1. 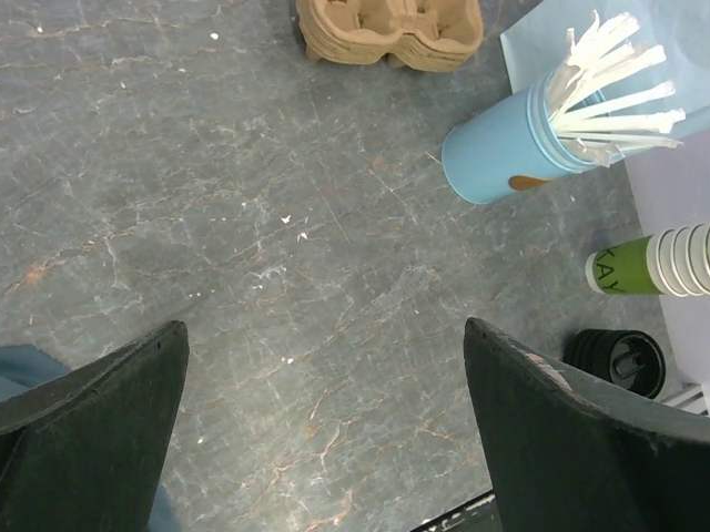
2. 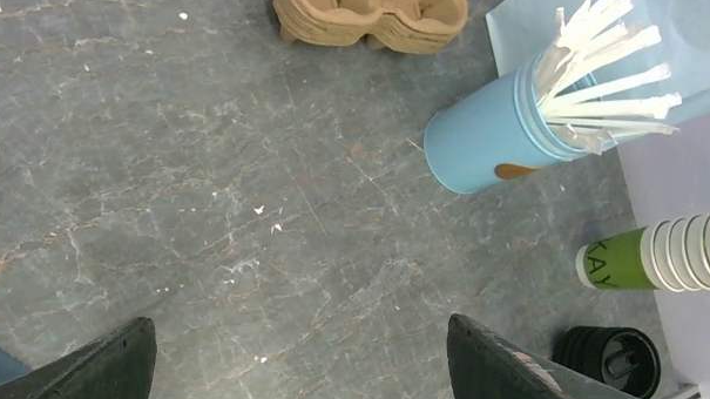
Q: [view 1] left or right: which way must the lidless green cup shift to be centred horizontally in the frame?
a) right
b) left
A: b
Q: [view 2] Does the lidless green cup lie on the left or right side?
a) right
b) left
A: a
